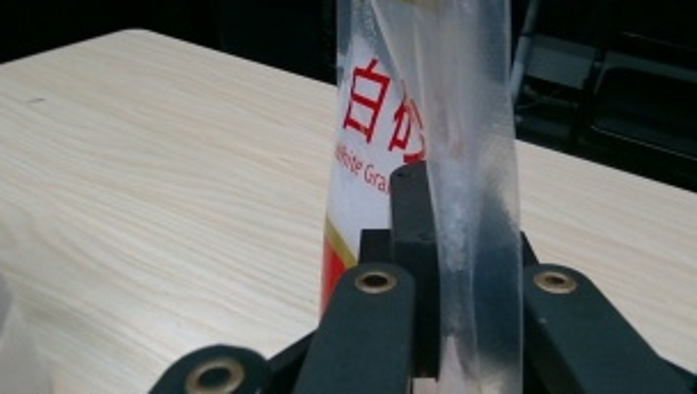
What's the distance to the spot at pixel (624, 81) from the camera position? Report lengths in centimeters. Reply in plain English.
From the lens, the spot at pixel (624, 81) is about 117.4 cm away.

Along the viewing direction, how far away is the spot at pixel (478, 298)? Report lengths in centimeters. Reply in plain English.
The distance from the camera to the spot at pixel (478, 298) is 7.0 cm.

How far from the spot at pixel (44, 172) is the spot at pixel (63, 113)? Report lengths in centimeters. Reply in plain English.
As the crow flies, the spot at pixel (63, 113) to the spot at pixel (44, 172) is 10.7 cm.

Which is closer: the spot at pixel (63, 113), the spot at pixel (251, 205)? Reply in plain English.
For the spot at pixel (63, 113) versus the spot at pixel (251, 205), closer to the camera is the spot at pixel (251, 205).

